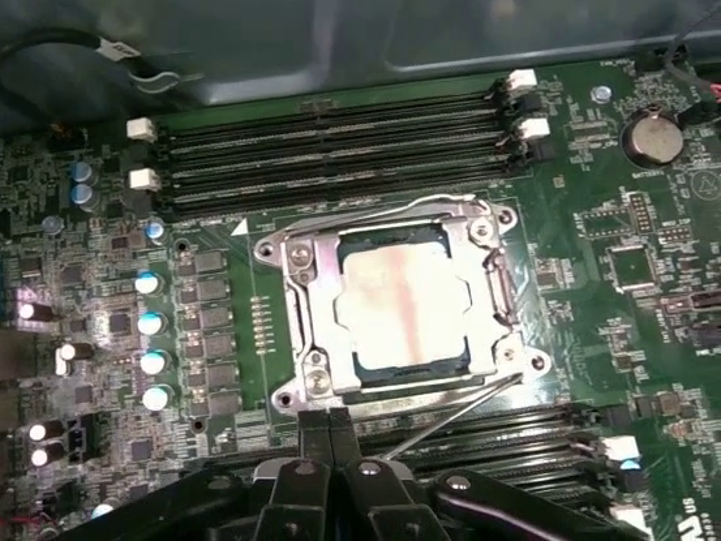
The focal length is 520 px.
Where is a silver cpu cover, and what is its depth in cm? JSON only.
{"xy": [415, 300], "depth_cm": 18.8}
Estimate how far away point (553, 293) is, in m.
0.196
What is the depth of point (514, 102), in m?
0.198
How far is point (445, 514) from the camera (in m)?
0.106
